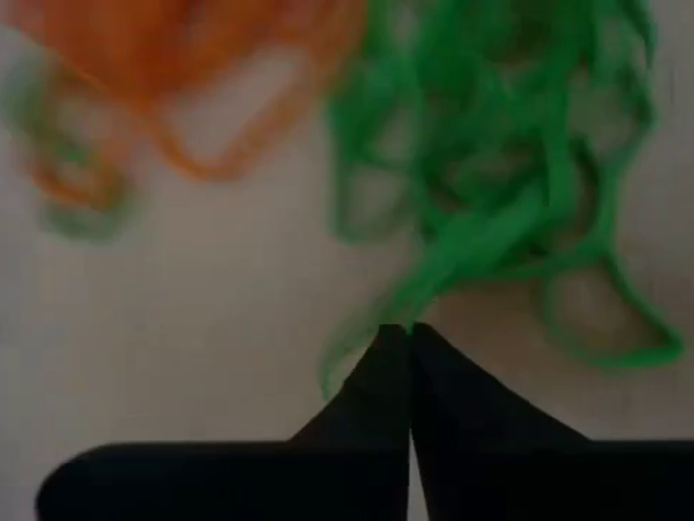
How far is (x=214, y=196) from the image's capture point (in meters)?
0.134

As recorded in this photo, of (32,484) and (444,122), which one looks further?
(32,484)

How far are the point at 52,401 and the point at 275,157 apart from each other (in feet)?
0.346

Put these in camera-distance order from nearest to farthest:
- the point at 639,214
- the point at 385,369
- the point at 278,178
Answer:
the point at 385,369 → the point at 639,214 → the point at 278,178

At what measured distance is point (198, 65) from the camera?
129mm

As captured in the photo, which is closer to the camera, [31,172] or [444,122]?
[444,122]

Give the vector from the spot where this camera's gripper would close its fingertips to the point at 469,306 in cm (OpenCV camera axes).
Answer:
(1.6, -0.8, 1.1)

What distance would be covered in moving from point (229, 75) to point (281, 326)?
7.1 centimetres

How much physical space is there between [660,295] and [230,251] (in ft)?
0.368

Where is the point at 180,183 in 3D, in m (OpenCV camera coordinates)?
(-0.048, -0.022, 0.136)

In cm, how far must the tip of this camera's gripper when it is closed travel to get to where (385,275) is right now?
2.3

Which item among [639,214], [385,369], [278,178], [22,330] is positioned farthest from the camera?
[22,330]

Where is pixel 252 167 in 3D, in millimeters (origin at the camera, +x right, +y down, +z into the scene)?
(-26, -26, 131)

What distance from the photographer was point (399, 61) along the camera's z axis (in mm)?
119

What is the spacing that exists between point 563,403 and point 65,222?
0.151 m

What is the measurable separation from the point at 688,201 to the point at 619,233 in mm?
17

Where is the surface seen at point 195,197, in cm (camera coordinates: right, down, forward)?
(-4.3, -1.8, 13.6)

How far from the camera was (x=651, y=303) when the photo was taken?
0.358 feet

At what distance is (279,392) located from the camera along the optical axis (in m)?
0.133

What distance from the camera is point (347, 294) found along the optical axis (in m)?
0.126

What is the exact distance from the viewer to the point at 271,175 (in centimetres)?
13.0

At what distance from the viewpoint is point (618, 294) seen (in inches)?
4.36

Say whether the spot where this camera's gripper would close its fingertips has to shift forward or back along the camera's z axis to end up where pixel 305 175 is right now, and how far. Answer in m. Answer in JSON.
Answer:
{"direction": "forward", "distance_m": 0.019}

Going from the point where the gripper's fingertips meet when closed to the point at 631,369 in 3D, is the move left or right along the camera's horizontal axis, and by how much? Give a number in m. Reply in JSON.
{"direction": "right", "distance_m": 0.054}

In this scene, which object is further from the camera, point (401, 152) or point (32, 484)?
point (32, 484)

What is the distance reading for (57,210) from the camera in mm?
147

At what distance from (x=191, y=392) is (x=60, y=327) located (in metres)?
0.048
